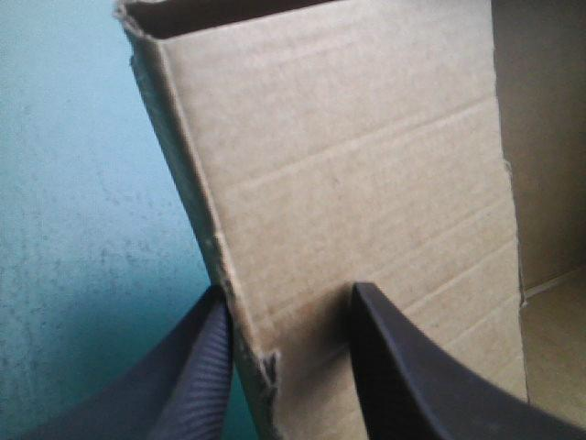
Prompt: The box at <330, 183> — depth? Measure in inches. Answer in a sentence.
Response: The camera's distance to the box at <330, 183> comes out to 4.5 inches.

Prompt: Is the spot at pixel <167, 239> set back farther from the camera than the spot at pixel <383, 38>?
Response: Yep.

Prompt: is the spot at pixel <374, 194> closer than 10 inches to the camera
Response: Yep.

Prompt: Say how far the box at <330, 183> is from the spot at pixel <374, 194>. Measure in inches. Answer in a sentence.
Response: The straight-line distance between the box at <330, 183> and the spot at pixel <374, 194> is 0.6 inches.

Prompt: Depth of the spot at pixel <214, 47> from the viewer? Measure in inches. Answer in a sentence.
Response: The spot at pixel <214, 47> is at a depth of 3.6 inches.

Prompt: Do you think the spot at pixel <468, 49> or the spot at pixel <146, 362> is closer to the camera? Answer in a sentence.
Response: Between the spot at pixel <468, 49> and the spot at pixel <146, 362>, the one more in the foreground is the spot at pixel <146, 362>.

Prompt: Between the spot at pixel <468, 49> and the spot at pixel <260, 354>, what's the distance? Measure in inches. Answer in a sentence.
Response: Going straight from the spot at pixel <468, 49> to the spot at pixel <260, 354> covers 4.0 inches.

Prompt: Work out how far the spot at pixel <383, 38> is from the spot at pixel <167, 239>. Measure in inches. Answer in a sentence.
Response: The Euclidean distance from the spot at pixel <383, 38> to the spot at pixel <167, 239> measures 12.5 inches.

